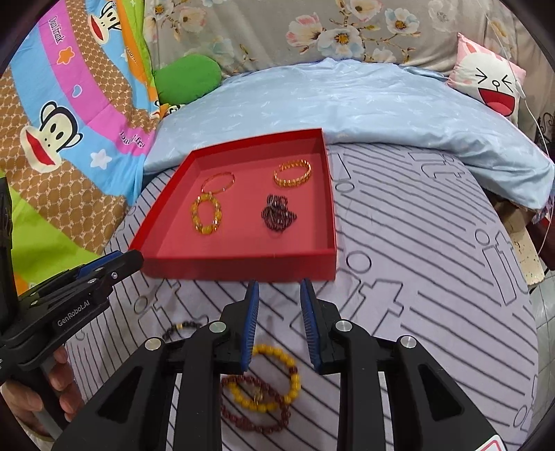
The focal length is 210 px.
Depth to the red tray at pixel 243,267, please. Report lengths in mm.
189 millimetres
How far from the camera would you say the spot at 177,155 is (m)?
0.404 metres
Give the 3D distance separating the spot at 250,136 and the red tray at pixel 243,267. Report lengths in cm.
27.7 centimetres
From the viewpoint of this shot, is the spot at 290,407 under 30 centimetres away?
yes
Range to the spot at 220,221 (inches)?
11.2 inches
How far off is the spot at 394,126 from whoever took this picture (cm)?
31.7 centimetres
